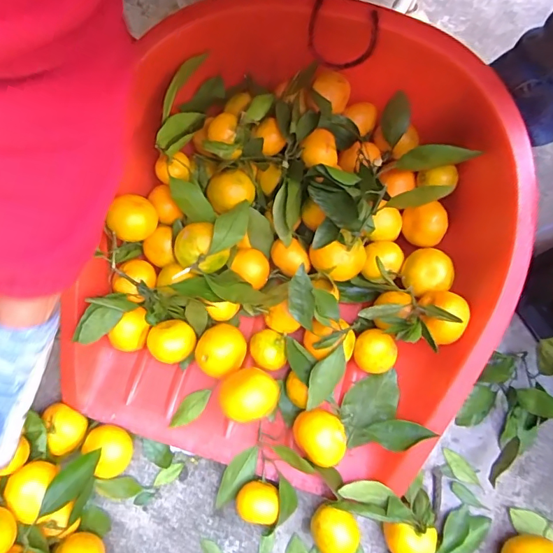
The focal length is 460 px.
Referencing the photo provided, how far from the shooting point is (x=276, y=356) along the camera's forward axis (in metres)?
0.514

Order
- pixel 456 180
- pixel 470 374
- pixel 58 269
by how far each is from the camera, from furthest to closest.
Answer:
pixel 456 180, pixel 470 374, pixel 58 269

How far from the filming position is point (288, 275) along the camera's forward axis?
54.0 cm

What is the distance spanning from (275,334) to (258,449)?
5.09 inches

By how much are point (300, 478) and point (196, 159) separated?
38.4 centimetres

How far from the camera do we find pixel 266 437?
0.525 metres

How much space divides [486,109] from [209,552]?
1.824 ft

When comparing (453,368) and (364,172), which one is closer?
(453,368)

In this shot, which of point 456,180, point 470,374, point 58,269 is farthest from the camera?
point 456,180

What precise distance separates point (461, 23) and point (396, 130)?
29.6cm

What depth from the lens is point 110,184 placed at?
339 millimetres

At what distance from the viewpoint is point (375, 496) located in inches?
19.37

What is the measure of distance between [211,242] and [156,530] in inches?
12.72

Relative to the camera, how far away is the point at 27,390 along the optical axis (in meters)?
0.385

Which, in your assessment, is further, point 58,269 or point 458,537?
point 458,537

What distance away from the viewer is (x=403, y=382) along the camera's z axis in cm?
52.4

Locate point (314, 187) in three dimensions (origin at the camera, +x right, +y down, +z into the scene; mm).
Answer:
(42, -102, 521)

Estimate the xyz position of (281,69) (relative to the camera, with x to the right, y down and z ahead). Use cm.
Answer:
(0.6, -25.4, 55.9)

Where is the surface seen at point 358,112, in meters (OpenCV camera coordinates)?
(0.100, -0.200, 0.560)

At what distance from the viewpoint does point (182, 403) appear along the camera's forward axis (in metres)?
0.524

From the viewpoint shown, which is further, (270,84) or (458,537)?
(270,84)

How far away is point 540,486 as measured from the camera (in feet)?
1.745

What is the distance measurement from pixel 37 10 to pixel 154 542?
1.677 ft
